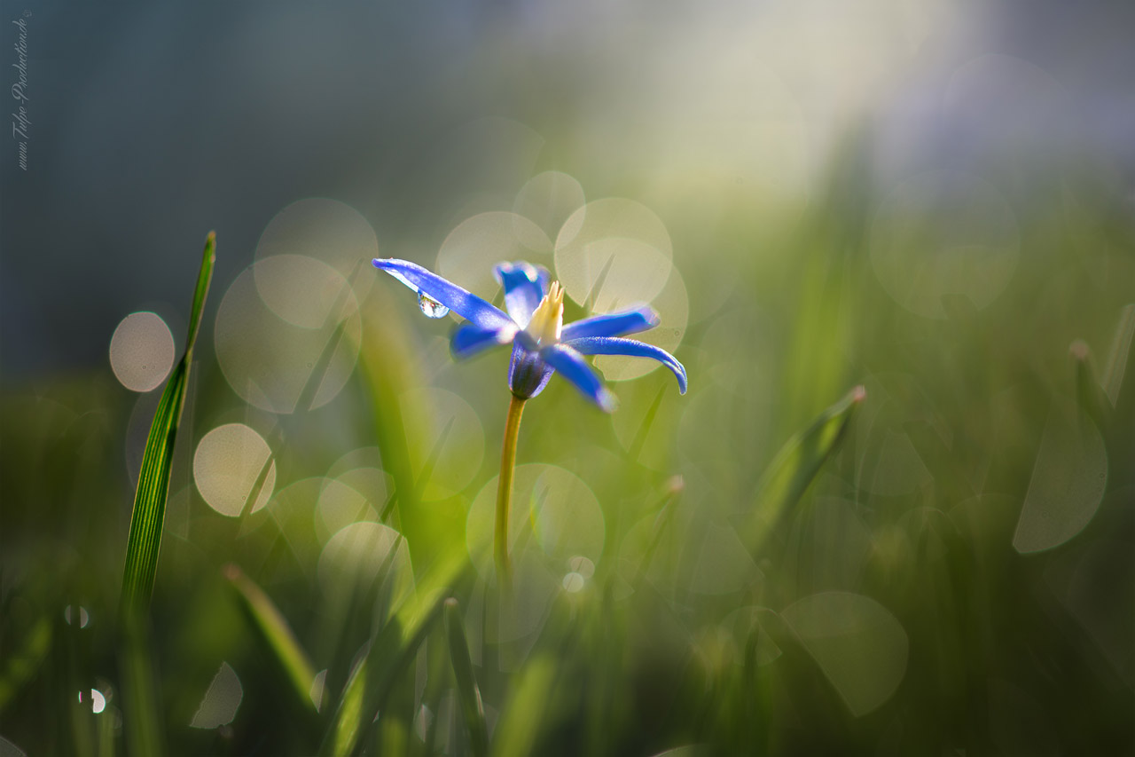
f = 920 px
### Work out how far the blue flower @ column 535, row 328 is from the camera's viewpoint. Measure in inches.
3.9 in

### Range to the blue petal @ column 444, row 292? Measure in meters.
0.090 m

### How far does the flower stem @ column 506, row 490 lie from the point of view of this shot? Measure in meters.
0.095 m

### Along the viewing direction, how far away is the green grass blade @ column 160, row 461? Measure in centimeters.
8.6 cm

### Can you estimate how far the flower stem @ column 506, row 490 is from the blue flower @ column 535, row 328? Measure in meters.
0.017 m

